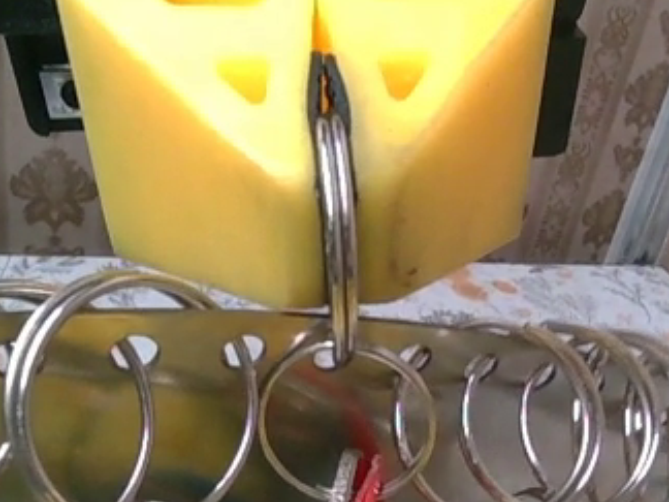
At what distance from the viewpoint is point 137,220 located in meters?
0.09

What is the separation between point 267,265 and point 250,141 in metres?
0.01

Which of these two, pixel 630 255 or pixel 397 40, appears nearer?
pixel 397 40

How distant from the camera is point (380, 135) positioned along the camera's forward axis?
0.230 feet

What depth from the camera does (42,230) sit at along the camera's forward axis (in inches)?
27.74

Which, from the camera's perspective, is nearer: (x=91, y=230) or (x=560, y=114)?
(x=560, y=114)

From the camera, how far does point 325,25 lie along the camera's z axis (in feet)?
0.26

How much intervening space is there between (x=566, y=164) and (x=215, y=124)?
805 mm

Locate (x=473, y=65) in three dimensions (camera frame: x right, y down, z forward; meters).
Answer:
(0.013, -0.017, 0.075)

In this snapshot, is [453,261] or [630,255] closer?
[453,261]

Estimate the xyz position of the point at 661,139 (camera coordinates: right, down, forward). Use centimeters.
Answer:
(34.2, -11.6, 83.3)

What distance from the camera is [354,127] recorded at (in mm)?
71

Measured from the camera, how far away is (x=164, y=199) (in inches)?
3.26

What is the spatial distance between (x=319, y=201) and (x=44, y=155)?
0.66 m

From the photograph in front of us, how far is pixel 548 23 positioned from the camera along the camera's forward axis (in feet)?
0.28

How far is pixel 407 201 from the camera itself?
0.07 m

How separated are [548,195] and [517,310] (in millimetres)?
208
